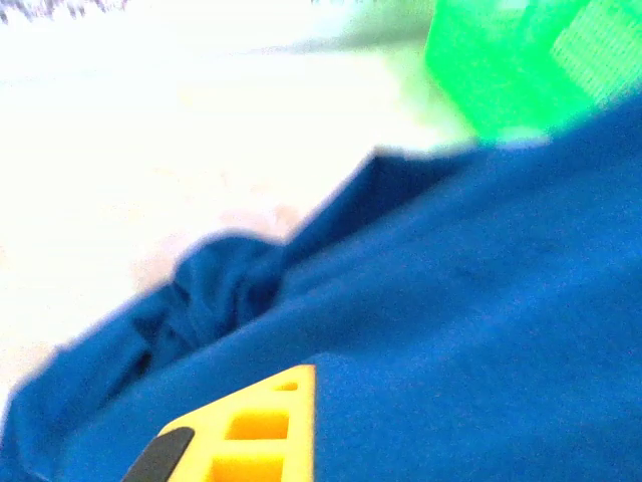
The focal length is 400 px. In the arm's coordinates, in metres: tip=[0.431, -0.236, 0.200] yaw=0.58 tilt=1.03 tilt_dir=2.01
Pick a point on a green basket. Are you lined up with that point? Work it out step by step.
Green basket: pixel (529, 80)
Spot straight below the gripper: (251, 451)
Gap right in the image ≈ 0.194 m
Gap up in the image ≈ 0.265 m
Image right, in the arm's axes = (cos(yaw), sin(yaw)) = (cos(0.58), sin(0.58)) = (0.836, 0.548)
Image up, in the arm's axes = (-sin(yaw), cos(yaw)) = (-0.548, 0.836)
Move = gap right · image right + gap up · image up = 0.194 · (0.836, 0.548) + 0.265 · (-0.548, 0.836) = (0.017, 0.328) m
Goal = tip + move = (0.431, -0.236) + (0.017, 0.328) = (0.448, 0.092) m
Distance to move = √(0.017² + 0.328²) = 0.328 m
Lined up (within 0.02 m)? 0.328 ≥ 0.02, so no
